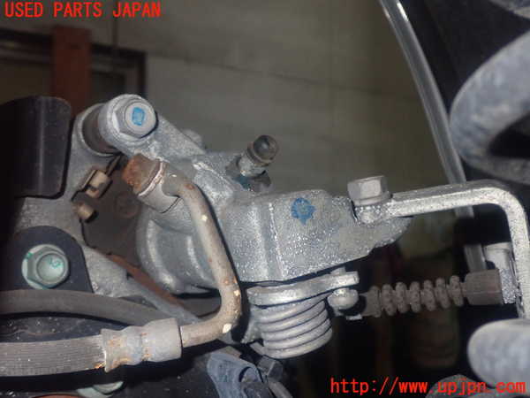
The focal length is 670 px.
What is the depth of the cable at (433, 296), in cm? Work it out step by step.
Opposite edges: (364, 300), (501, 286)
Physical size ≈ 4.9 cm
Size in the image = √((501 - 364)² + (300 - 286)²) = 138 px
Depth = focal length · physical size / size in the image = 670 · 4.9 / 138 = 23.8 cm
